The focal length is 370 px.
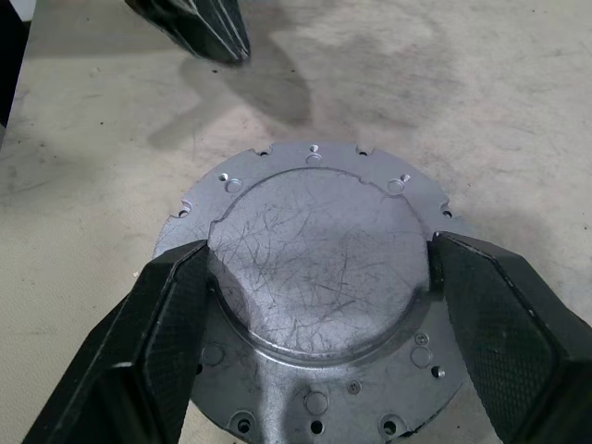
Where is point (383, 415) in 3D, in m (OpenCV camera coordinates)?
(0.021, 0.043, 0.081)

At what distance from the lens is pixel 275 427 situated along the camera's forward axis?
0.262 ft

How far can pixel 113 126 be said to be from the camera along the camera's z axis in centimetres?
17.8

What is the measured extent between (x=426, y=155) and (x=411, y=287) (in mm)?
88

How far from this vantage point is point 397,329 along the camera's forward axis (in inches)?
3.54

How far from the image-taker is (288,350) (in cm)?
8.7

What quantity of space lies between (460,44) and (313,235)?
0.168 metres

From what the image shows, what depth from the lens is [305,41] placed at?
208 millimetres

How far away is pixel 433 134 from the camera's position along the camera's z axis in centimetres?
16.9

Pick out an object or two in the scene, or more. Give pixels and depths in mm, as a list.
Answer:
- lid (314, 268): 97 mm

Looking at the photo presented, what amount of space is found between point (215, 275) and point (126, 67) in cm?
16.2

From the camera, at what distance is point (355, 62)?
0.197 metres

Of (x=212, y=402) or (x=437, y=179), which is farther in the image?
(x=437, y=179)

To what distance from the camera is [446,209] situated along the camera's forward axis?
11.1cm

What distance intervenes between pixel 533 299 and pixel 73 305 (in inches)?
5.54

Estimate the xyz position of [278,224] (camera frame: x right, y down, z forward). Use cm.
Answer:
(-0.4, 0.0, 10.4)

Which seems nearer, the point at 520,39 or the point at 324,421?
the point at 324,421

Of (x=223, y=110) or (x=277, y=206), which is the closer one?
(x=277, y=206)
